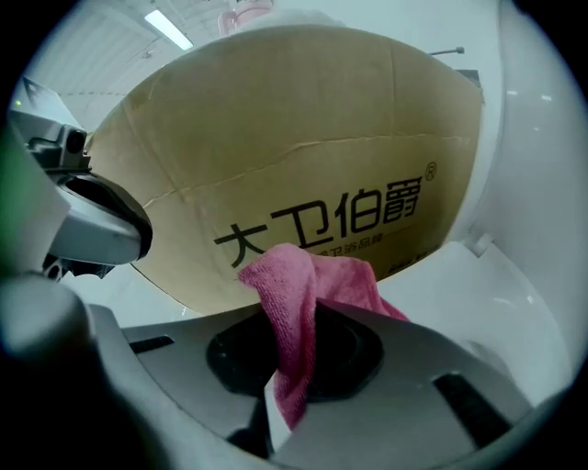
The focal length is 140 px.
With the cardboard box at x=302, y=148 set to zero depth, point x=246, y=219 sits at 3.9 cm.
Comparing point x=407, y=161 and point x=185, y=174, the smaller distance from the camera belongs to point x=185, y=174.
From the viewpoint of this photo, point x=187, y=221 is 15.5 cm away.
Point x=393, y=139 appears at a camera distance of 13.6 cm.
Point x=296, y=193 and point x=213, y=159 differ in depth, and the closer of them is point x=213, y=159.
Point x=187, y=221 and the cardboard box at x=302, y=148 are 16.9 cm apart.
